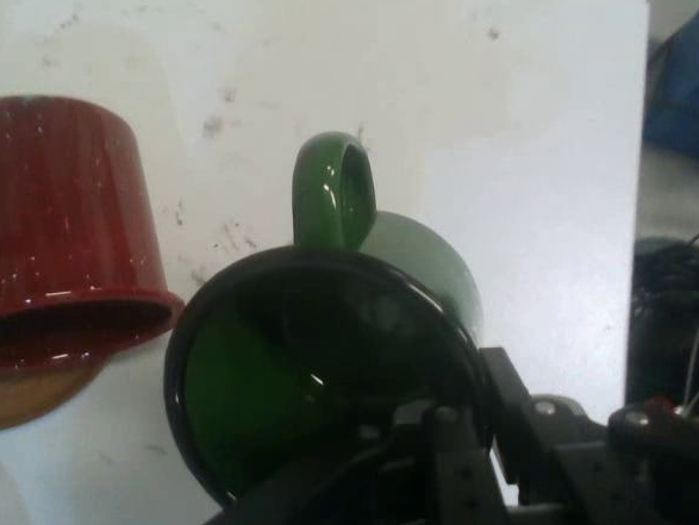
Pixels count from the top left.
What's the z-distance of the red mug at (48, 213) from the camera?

264 mm

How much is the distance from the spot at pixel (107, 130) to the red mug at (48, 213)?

57 mm

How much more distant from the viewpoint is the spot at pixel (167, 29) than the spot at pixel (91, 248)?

150 mm

